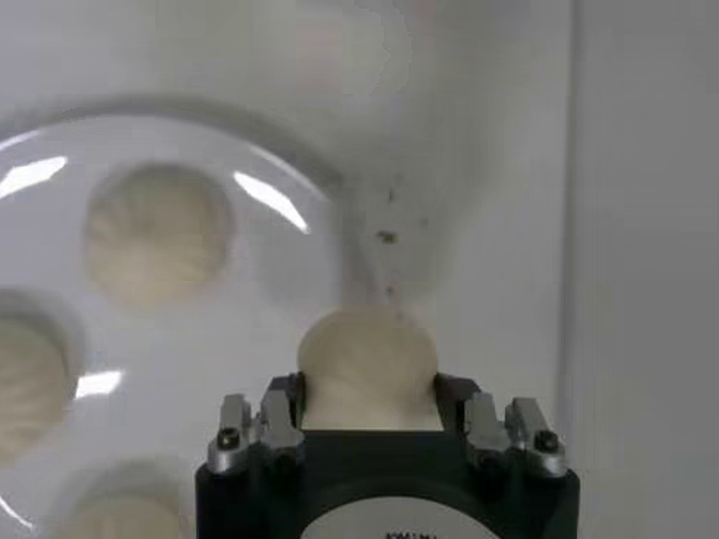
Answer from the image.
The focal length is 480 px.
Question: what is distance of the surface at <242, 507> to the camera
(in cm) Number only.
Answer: 13.1

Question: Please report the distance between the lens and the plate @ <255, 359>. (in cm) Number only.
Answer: 34.8

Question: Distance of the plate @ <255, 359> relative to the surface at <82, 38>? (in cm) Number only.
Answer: 25.3

